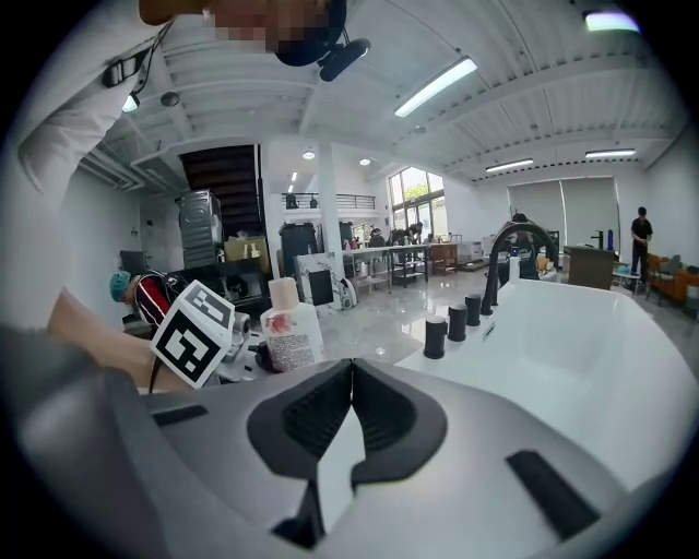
For the log: distance between the surface at column 468, row 306 and the bottle at pixel column 292, row 333? Tell me briefly.
Around 0.47 m, point to point.
is the surface at column 283, row 271 further away than 4 m from cam
(yes/no)
No.
Pick the nearer of the black faucet at pixel column 494, row 269 and the bottle at pixel column 292, row 333. Tell me briefly.
It looks like the bottle is nearer.
Measure the straight-line distance from the surface at column 399, row 141 to the surface at column 468, row 368. Tell me briefly.
The distance is about 4.02 m.
what depth is the surface at column 289, row 236 at
Tell me briefly.
Roughly 2.61 m.
The surface at column 419, row 149 is it farther from camera than the surface at column 267, row 269? (yes/no)
Yes.
